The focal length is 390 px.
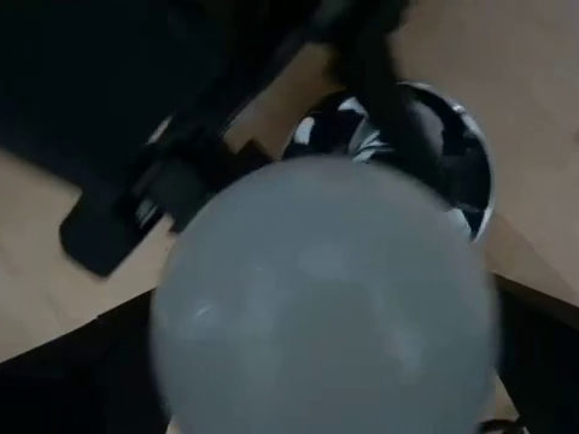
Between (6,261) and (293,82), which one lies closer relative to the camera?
(293,82)

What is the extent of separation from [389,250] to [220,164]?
82 millimetres

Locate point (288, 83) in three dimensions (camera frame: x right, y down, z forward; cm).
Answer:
(0.0, -6.4, 18.9)

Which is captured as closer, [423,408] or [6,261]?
[423,408]

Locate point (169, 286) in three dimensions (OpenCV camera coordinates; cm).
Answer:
(-2.4, 1.4, 7.8)

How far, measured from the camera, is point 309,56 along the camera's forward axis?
182mm

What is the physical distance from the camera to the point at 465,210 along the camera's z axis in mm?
161

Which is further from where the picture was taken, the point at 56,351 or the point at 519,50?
the point at 519,50

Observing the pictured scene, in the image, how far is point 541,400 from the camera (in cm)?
7.9

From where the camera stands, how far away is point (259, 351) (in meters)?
0.069

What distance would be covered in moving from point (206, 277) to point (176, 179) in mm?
65

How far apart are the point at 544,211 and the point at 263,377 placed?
0.153 metres

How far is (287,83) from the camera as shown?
189 mm

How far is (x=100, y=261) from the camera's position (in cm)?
14.9

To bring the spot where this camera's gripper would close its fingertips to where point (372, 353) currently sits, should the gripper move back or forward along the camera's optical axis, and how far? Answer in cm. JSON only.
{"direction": "back", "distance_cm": 4.0}

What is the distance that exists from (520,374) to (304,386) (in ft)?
0.173

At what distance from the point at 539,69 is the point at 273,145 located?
12.1 cm

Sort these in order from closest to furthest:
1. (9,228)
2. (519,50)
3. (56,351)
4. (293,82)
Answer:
(56,351)
(519,50)
(293,82)
(9,228)

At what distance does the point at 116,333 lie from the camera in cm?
7.0

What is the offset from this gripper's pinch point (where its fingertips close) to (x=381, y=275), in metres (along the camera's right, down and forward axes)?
(0.002, -0.010, -0.040)

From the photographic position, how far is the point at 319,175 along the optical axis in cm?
7.4

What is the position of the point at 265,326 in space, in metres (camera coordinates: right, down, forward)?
(-0.004, 0.019, 0.069)

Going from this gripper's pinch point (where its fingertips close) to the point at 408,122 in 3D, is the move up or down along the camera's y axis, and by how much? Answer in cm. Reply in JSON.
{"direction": "up", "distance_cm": 5.2}

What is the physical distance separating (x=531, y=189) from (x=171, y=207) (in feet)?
0.485

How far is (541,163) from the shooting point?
16.0cm

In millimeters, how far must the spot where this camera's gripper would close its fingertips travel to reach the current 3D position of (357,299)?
41

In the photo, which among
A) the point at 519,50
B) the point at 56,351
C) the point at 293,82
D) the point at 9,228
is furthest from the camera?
the point at 9,228
